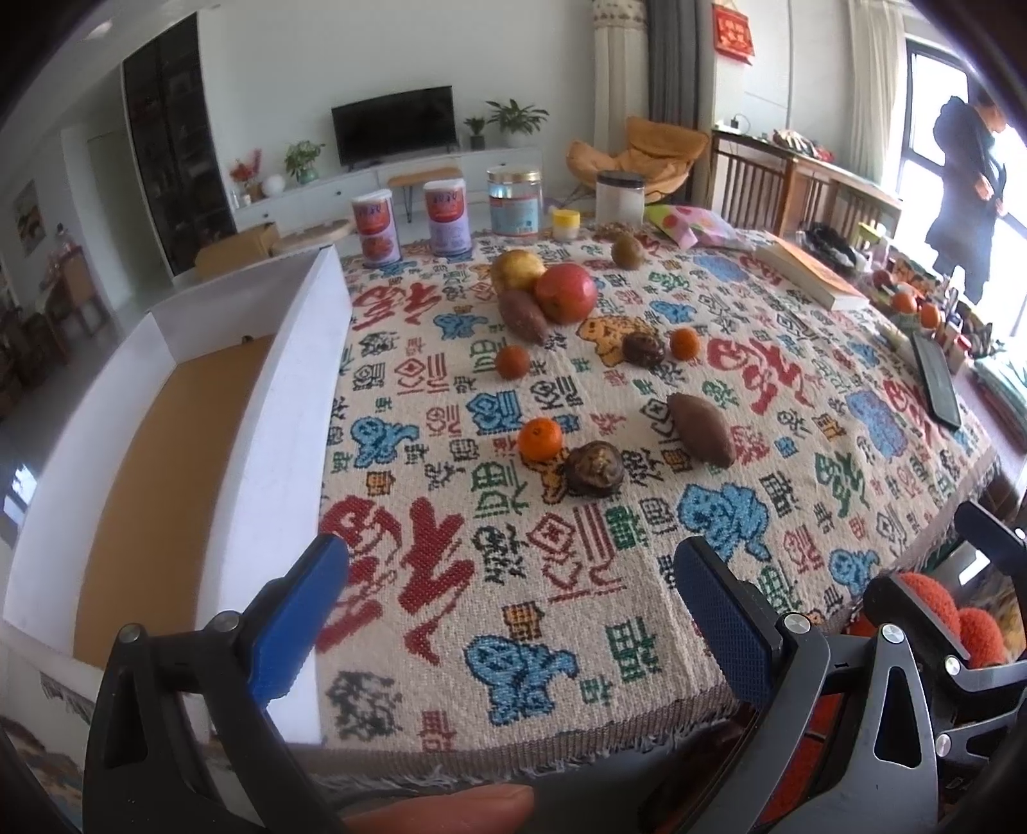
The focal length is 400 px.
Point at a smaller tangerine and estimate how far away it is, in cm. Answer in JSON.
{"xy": [540, 441], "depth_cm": 28.3}
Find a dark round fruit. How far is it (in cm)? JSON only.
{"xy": [640, 348], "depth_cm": 36.0}
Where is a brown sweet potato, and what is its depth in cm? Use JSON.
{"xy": [522, 317], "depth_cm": 38.9}
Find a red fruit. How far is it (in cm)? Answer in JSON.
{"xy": [565, 290], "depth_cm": 38.5}
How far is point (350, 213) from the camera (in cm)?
242.0
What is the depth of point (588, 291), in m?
0.39
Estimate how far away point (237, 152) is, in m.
1.89
